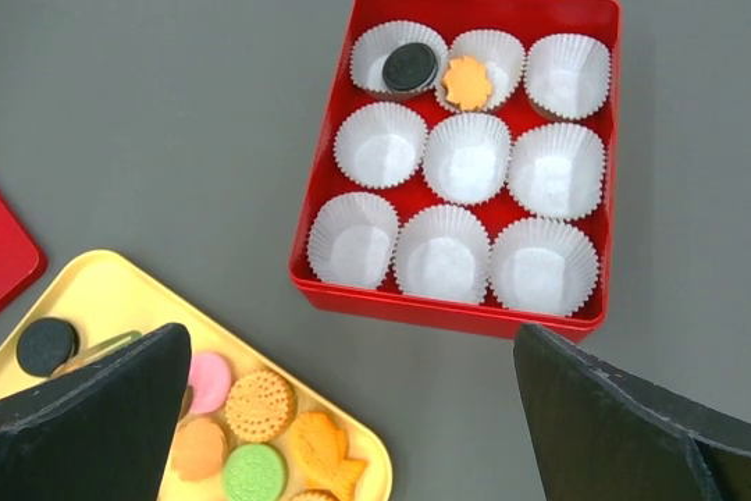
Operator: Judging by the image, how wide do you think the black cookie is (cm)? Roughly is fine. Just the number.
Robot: 4
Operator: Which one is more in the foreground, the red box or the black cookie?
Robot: red box
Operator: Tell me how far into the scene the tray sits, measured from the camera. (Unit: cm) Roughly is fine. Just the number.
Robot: 36
